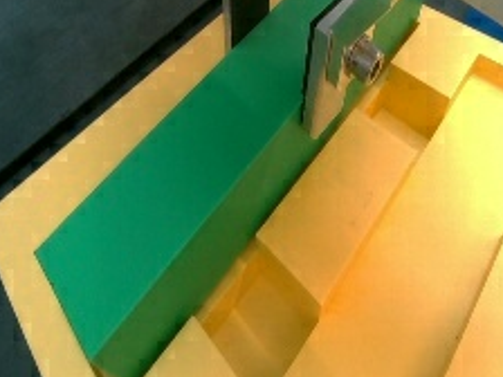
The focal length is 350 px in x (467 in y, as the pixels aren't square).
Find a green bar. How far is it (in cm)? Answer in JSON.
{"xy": [142, 254], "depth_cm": 10.2}
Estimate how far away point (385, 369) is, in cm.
12.2
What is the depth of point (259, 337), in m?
0.144
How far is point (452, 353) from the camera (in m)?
0.118
